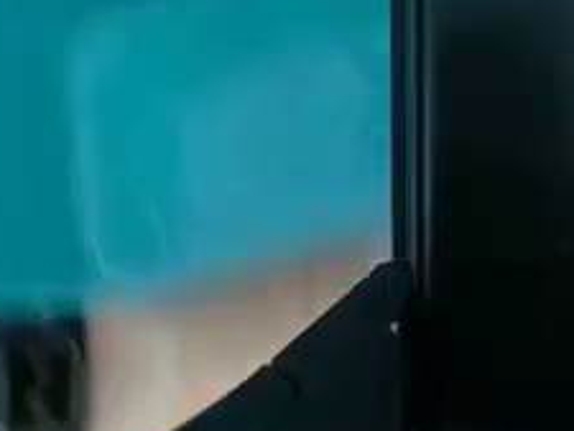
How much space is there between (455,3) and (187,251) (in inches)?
12.52

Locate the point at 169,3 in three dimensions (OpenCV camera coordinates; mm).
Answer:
(-58, -108, 431)

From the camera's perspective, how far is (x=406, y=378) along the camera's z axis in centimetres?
8.4

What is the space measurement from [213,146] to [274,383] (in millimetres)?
332

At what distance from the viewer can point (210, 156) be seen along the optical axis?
39.9 cm

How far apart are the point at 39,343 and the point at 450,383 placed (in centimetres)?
32.2

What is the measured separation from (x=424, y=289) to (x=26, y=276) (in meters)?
0.295

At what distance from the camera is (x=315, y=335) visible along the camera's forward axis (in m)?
0.083

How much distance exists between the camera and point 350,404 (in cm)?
6.8

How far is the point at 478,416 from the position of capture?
0.088m

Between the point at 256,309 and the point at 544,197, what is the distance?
0.983ft

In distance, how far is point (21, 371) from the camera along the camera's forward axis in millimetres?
374

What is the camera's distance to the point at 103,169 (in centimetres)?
42.2

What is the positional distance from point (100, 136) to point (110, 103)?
1.8cm

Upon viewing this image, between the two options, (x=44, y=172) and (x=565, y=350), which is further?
(x=44, y=172)

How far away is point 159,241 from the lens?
0.398 m

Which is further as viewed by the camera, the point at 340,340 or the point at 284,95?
the point at 284,95

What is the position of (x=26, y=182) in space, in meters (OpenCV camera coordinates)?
(-0.111, -0.016, 0.391)

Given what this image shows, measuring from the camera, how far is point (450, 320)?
87mm

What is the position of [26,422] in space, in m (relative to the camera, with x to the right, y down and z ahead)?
(-0.103, 0.083, 0.371)
